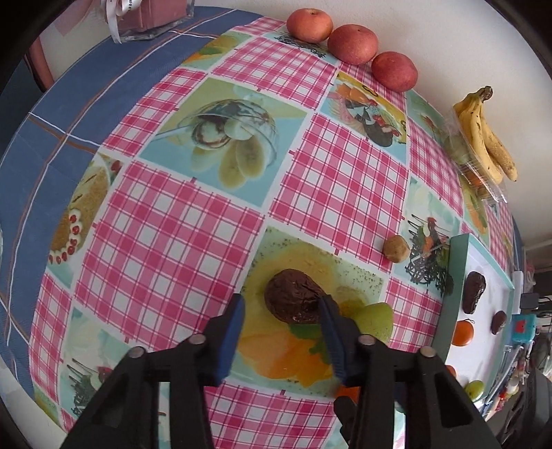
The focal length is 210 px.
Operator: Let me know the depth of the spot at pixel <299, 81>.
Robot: 18.4 centimeters
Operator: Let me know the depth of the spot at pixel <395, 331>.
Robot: 16.6 centimeters
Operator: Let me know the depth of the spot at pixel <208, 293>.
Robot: 13.4 centimeters
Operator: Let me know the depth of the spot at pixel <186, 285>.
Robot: 13.1 centimeters
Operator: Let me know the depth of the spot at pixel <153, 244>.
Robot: 13.0 centimeters
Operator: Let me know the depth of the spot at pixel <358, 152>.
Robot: 18.6 centimeters
